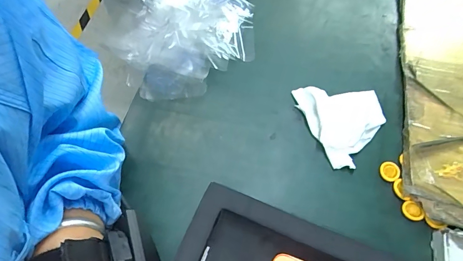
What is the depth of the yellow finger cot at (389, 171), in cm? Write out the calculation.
Opposite edges: (379, 171), (400, 171)
True size: about 2.3 cm
Size in pixels = 400 - 379 = 21 px
Focal length: about 320 px
Distance from the camera = focal length * true size / size in pixels = 320 * 2.3 / 21 = 35.0 cm
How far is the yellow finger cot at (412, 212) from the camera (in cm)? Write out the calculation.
Opposite edges: (401, 211), (423, 211)
True size: about 2.2 cm
Size in pixels = 423 - 401 = 22 px
Distance from the camera = focal length * true size / size in pixels = 320 * 2.2 / 22 = 32.0 cm
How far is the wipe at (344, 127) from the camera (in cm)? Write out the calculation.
Opposite edges: (295, 106), (381, 107)
True size: about 9.5 cm
Size in pixels = sqrt((381 - 295)^2 + (107 - 106)^2) = 86 px
Distance from the camera = focal length * true size / size in pixels = 320 * 9.5 / 86 = 35.3 cm
